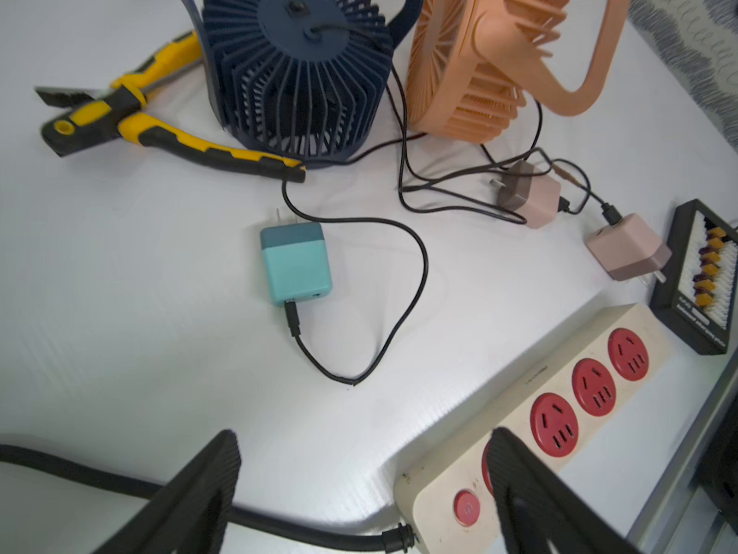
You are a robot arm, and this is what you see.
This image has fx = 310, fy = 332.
How far does the teal plug sit to either side of the jaws, in millimetres? Return JSON. Count right as positive.
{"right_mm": -45}
pointing at the orange fan: required horizontal and vertical move
Answer in millimetres. Return JSON. Positive means right and down.
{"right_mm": 66, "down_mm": -111}
Along the direction of approach, how far does the orange fan lie ahead of the tips, in millimetres? Return JSON.
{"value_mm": 155}
Estimate how much forward motion is left before the fingertips draw even with the teal plug. Answer in millimetres. Return JSON.
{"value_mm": 125}
